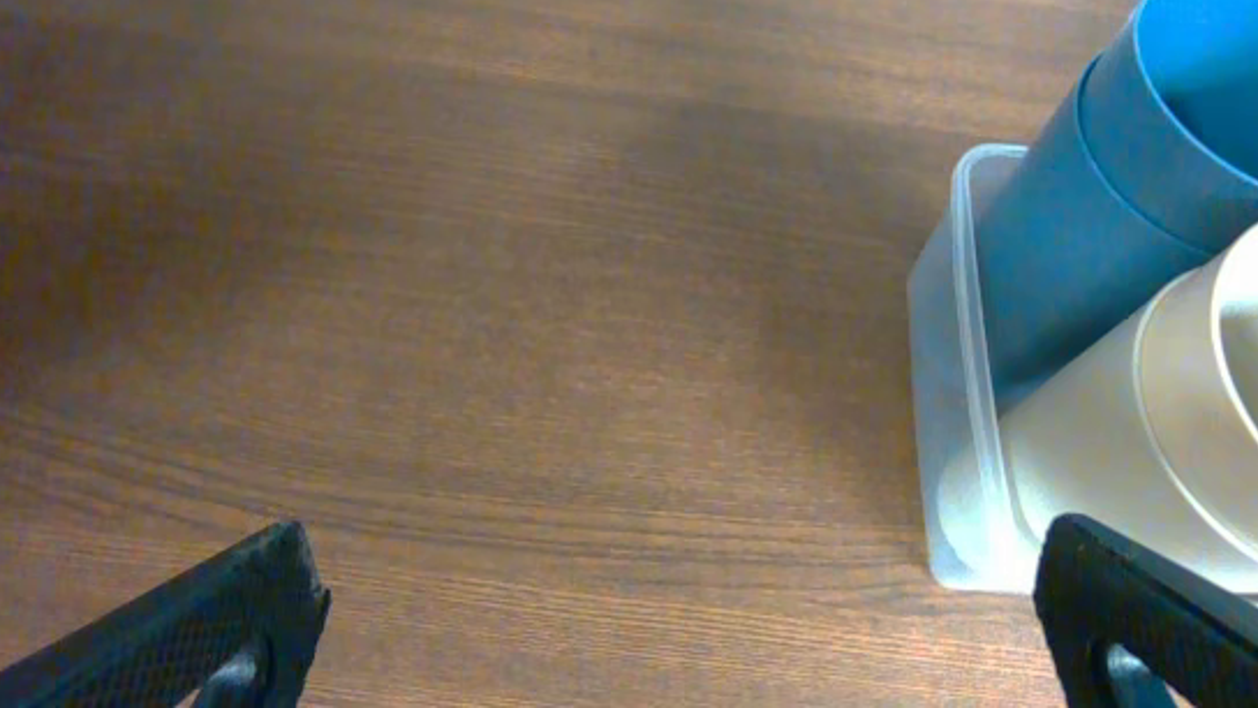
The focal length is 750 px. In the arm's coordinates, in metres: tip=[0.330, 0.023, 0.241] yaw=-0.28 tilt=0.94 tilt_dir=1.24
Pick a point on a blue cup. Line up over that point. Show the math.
Blue cup: at (1252, 102)
Going straight down, the gripper lands at: (643, 647)
Gap right in the picture ~ 0.207 m
Gap up in the picture ~ 0.169 m
Picture right, in the arm's axes = (cos(yaw), sin(yaw)) = (cos(-0.28), sin(-0.28)) = (0.961, -0.276)
Picture up, in the arm's axes = (-sin(yaw), cos(yaw)) = (0.276, 0.961)
Move = gap right * picture right + gap up * picture up = 0.207 * (0.961, -0.276) + 0.169 * (0.276, 0.961) = (0.246, 0.105) m
New position = tip + move = (0.330, 0.023) + (0.246, 0.105) = (0.576, 0.128) m
Distance to move = sqrt(0.246**2 + 0.105**2) = 0.267 m
Lined up before moving (within 0.02 m)? 0.267 >= 0.02, so no
